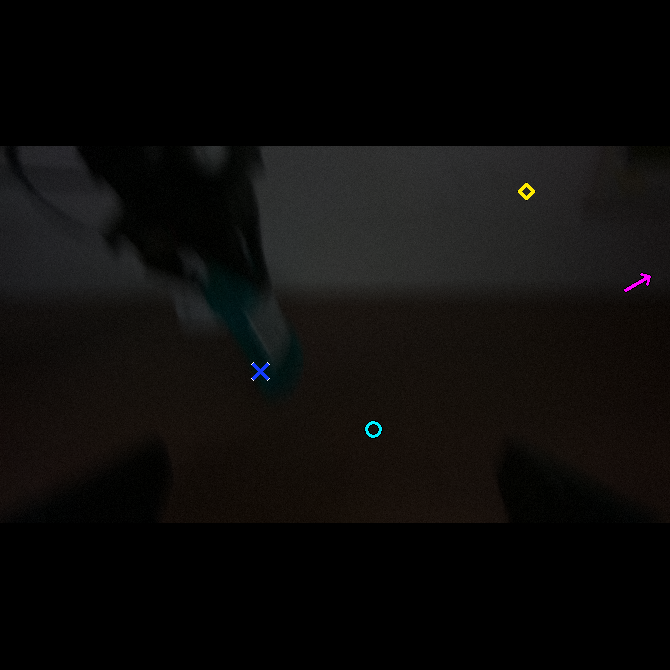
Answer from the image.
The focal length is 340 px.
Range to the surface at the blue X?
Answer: 321 mm.
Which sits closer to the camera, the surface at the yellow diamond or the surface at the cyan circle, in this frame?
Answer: The surface at the cyan circle.
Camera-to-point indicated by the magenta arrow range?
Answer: 574 mm.
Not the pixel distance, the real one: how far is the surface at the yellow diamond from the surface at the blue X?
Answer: 499 mm.
